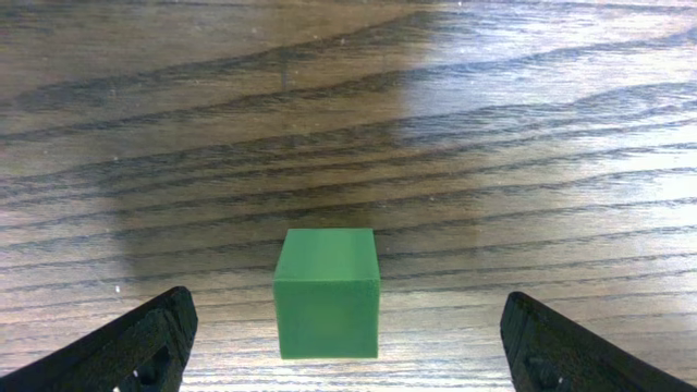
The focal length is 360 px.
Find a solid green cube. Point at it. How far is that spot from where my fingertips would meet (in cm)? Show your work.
Where the fingertips would meet: at (350, 305), depth ≈ 9.8 cm
Solid green cube: at (328, 272), depth ≈ 8.7 cm
Ahead = object depth - fingertip depth = 8.7 - 9.8 = -1.1 cm
Right of the fingertips ≈ -0.5 cm
Down from the fingertips ≈ -1.1 cm
Distance = √(ahead² + right² + down²) = √((-1.1)² + (-0.5)² + (-1.1)²) = 1.6 cm
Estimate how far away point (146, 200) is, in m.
0.103
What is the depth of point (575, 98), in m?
0.094
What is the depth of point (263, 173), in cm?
10.1
